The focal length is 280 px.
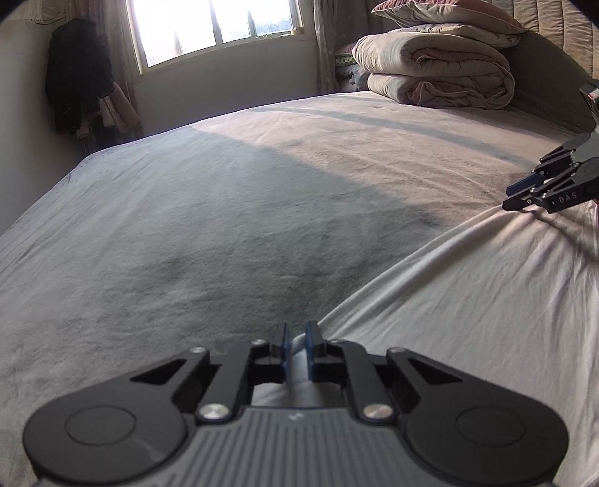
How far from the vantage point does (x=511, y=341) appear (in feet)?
0.405

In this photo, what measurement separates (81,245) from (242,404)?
1.235ft

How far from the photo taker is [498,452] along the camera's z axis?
0.124 ft

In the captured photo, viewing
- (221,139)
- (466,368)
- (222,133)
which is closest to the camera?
(466,368)

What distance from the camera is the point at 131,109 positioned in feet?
5.493

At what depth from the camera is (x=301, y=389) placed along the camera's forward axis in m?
0.125

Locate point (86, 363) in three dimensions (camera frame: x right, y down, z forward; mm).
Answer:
(-152, 72, 152)

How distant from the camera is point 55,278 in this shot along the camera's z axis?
0.252 m

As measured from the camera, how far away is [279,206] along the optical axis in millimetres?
289

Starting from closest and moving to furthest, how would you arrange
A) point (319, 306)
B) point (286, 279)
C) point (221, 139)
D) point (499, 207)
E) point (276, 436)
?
point (276, 436), point (319, 306), point (286, 279), point (499, 207), point (221, 139)

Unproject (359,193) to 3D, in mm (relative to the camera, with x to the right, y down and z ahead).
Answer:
(68, -75, 287)

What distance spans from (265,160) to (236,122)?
0.532m

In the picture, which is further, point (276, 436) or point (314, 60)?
point (314, 60)

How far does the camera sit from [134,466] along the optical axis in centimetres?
3.8

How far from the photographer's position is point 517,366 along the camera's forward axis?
0.362 feet

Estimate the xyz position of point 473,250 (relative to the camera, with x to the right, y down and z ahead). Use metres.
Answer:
(0.141, -0.011, 0.190)

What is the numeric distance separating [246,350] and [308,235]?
154 mm

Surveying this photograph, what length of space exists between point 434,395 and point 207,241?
233 mm

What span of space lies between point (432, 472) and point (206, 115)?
7.885ft

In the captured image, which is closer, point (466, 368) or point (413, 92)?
point (466, 368)

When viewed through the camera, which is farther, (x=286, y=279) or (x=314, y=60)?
(x=314, y=60)

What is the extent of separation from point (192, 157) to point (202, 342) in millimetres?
493

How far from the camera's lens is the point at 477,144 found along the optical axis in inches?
15.59
